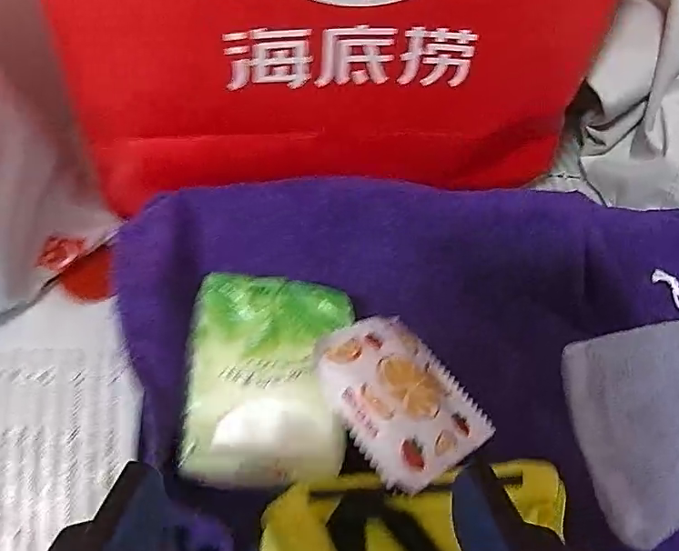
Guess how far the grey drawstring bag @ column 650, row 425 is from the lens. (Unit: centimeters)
about 20.4 centimeters

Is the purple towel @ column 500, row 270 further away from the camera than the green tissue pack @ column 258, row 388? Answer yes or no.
yes

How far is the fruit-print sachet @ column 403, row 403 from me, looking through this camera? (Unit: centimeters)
about 19.5 centimeters

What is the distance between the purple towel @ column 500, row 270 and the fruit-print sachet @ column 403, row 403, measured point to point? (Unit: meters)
about 0.080 meters

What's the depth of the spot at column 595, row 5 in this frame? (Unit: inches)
about 7.8 inches

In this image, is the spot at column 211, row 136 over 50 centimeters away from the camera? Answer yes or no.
no

